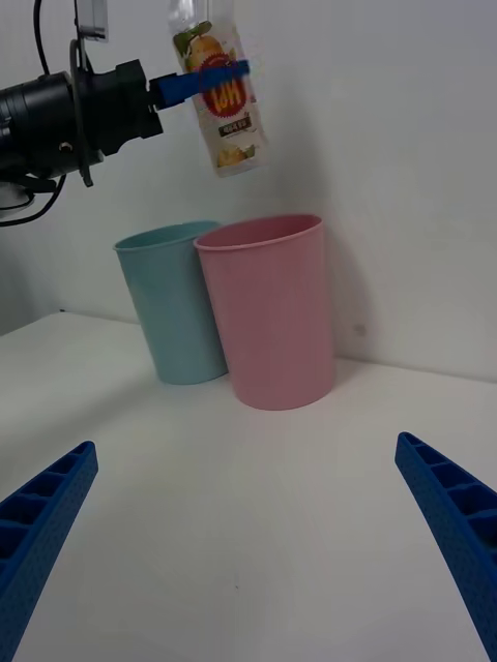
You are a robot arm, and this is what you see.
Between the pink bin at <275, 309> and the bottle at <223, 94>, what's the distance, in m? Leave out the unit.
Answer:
0.221
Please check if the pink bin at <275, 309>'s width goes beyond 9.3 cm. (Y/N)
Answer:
Y
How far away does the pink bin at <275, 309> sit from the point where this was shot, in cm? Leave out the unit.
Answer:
46.4
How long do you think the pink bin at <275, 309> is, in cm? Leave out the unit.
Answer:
26.5
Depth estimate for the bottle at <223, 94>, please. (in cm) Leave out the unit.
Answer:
37.2
